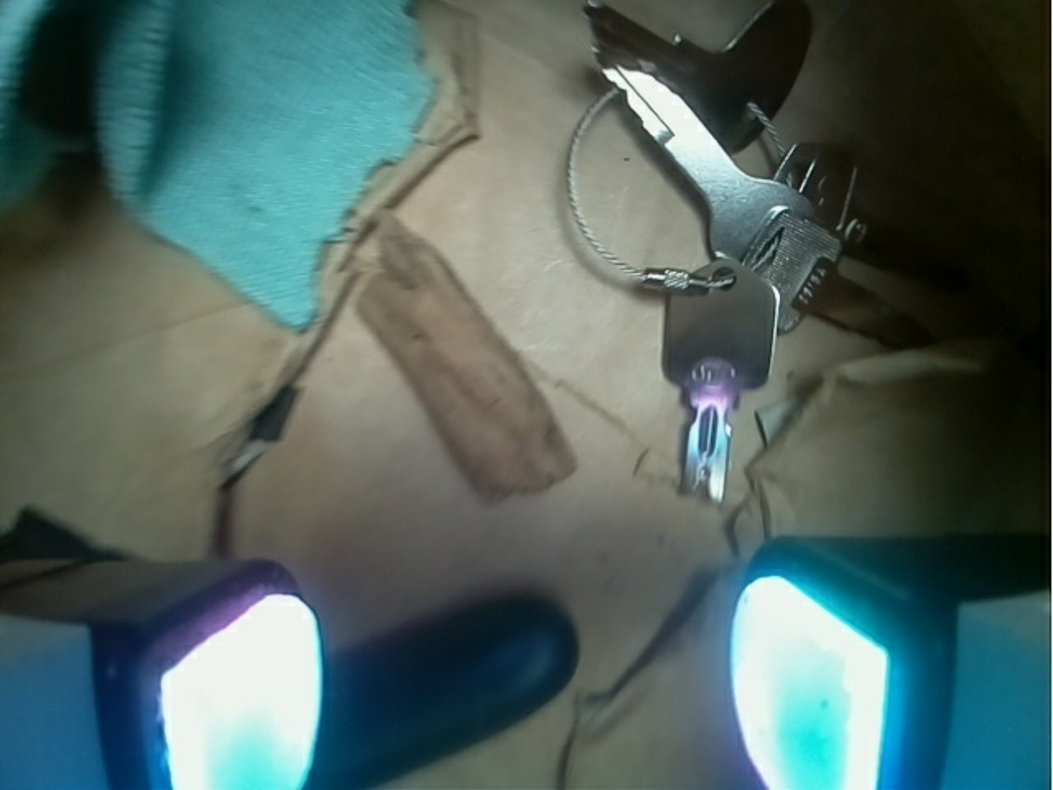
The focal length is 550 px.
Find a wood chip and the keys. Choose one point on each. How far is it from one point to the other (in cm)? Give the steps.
Wood chip: pixel (464, 371), depth ~ 11.4 cm
Keys: pixel (724, 280), depth ~ 11.8 cm
Gap across the image ~ 6.0 cm
Depth gap = 11.8 - 11.4 = 0.4 cm
Total distance = sqrt(gap across the image**2 + depth gap**2) = sqrt(6.0**2 + 0.4**2) = 6.0 cm
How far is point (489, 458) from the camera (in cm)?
11.7
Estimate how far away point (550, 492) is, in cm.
12.1
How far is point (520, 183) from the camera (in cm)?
11.8
